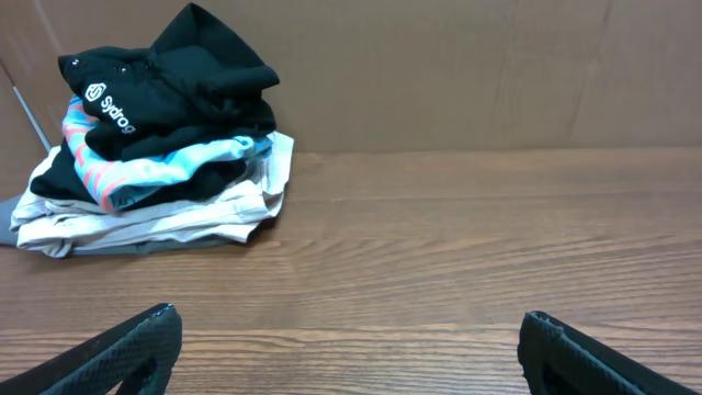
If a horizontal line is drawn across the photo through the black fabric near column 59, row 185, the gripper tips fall below it.
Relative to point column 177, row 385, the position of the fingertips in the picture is higher.
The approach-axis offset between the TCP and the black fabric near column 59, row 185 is 236 mm.
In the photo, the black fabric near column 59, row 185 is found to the left of the gripper.
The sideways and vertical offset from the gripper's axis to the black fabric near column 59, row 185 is 279 mm to the left and 65 mm down.
